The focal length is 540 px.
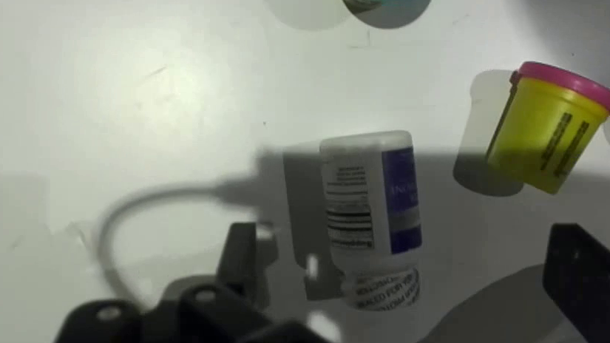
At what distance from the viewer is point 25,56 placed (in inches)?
11.13

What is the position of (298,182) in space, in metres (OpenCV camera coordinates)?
(-0.004, 0.006, 0.298)

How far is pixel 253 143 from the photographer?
0.29 metres

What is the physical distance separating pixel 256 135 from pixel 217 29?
60 mm

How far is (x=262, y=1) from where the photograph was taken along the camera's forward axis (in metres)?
0.29

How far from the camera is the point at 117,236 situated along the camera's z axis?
29.3cm

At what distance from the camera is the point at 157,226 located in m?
0.29

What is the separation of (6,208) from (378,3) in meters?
0.23

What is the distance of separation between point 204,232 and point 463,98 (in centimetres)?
16.1

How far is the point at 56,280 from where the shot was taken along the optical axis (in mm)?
292

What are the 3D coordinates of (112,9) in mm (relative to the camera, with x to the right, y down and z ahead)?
(-101, -85, 284)

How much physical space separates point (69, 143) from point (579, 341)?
305mm

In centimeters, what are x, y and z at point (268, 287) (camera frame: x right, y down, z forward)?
(-2.1, 6.4, 30.1)

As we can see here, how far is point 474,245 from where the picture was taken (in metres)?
0.31

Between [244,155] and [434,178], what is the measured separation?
0.350 feet

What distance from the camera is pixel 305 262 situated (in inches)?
11.88

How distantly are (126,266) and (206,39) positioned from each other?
0.13m

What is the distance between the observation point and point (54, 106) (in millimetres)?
286
